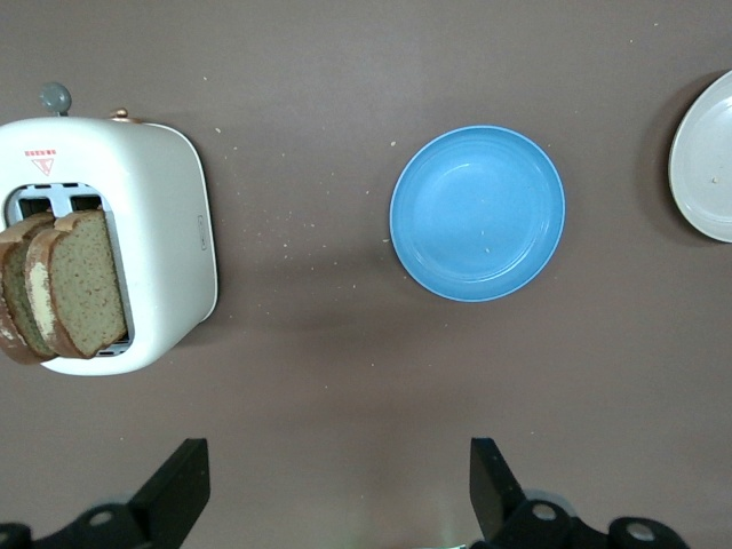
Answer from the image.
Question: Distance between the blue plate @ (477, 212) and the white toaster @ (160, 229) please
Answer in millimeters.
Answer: 336

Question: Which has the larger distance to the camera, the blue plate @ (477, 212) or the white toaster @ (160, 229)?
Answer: blue plate

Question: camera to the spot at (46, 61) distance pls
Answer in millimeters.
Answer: 471

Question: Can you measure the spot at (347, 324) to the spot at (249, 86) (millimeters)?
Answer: 295

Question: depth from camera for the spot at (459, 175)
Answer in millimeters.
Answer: 504

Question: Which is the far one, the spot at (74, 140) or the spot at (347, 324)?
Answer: spot at (347, 324)

